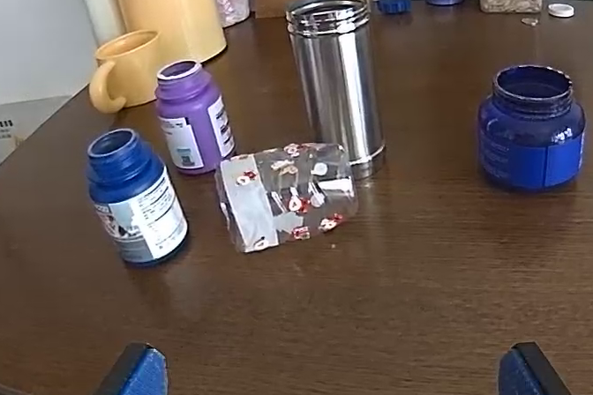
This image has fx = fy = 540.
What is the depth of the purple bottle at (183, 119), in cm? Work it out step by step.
True size ≈ 6.0 cm
Edge pixels: (161, 125), (224, 108)
Size in pixels = √((224 - 161)² + (125 - 108)²) = 65 px
Distance from the camera = focal length · true size / size in pixels = 540 · 6.0 / 65 = 49.8 cm
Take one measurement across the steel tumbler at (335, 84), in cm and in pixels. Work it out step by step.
True size ≈ 5.8 cm
Edge pixels: (301, 88), (374, 81)
Size in pixels = √((374 - 301)² + (88 - 81)²) = 73 px
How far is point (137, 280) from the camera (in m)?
0.395
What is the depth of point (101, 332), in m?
0.355
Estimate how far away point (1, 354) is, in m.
0.344
